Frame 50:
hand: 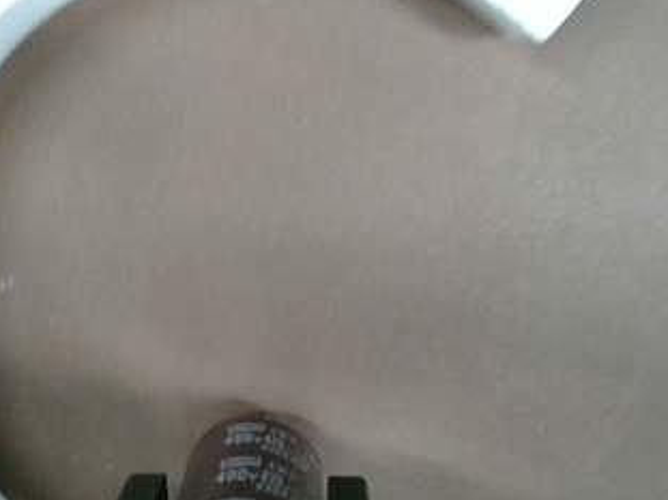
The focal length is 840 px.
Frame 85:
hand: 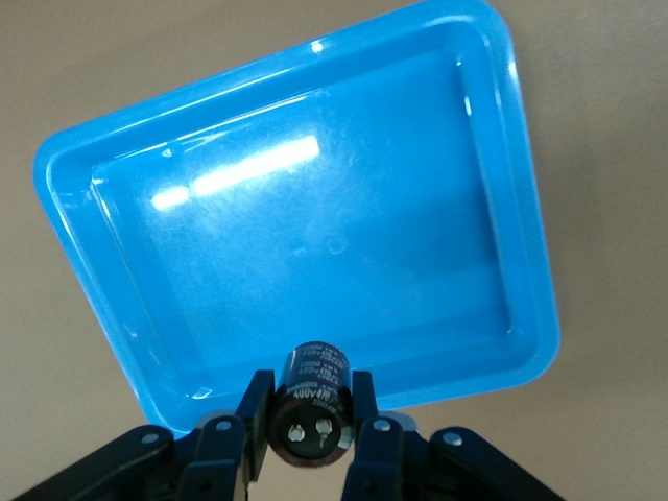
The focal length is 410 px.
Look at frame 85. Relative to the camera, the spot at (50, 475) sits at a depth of 403 mm.
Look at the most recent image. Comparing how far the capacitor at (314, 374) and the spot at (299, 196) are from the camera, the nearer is the capacitor at (314, 374).
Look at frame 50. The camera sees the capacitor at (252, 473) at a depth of 153 mm.
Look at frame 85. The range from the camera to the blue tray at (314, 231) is 305 mm.
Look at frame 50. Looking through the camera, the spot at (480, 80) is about 179 mm away.
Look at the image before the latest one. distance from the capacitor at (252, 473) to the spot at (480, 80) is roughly 94 mm
